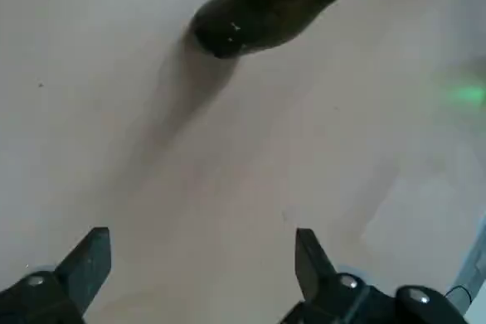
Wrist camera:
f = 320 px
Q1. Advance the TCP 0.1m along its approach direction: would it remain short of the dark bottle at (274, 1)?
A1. Yes.

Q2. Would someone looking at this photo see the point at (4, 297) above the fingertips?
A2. No.

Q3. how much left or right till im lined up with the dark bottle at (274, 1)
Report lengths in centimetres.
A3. Right 5.6cm.

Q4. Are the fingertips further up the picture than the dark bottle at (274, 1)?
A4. No.

